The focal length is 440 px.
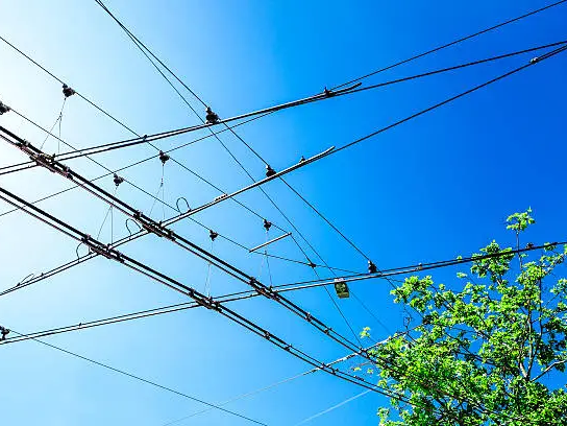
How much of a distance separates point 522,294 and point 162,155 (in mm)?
15756

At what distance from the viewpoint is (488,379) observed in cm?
1664

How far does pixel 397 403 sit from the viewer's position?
1741cm

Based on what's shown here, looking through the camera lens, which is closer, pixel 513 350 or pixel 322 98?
pixel 322 98

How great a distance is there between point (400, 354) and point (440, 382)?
5.58 feet

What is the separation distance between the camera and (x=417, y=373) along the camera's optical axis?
15918mm

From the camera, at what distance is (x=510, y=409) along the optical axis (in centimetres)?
1568

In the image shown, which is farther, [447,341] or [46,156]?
[447,341]

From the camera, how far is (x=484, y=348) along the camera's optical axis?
17.8m

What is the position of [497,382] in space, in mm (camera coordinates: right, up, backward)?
(8310, -6567, -16782)

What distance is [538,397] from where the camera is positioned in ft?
50.4

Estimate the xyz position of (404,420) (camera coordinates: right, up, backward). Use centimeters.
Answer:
(468, -797, -1679)

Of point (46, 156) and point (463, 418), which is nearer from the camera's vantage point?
point (46, 156)

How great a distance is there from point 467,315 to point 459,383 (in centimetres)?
287

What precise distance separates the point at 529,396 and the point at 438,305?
475 centimetres

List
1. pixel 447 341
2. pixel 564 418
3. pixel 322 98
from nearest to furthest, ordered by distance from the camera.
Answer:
pixel 322 98 → pixel 564 418 → pixel 447 341

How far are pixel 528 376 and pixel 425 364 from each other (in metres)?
4.02

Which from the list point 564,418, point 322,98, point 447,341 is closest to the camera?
point 322,98

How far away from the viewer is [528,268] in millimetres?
17834

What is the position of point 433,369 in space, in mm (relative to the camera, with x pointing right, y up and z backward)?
(5820, -6058, -16906)

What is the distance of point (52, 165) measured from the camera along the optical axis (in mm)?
5573

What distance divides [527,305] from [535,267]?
166 centimetres

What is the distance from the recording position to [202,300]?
7.18m
